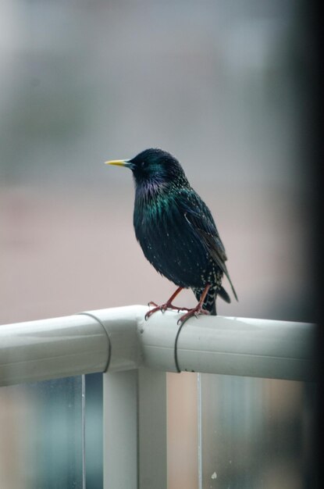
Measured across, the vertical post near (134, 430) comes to 6 centimetres.
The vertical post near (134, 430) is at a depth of 103 centimetres.
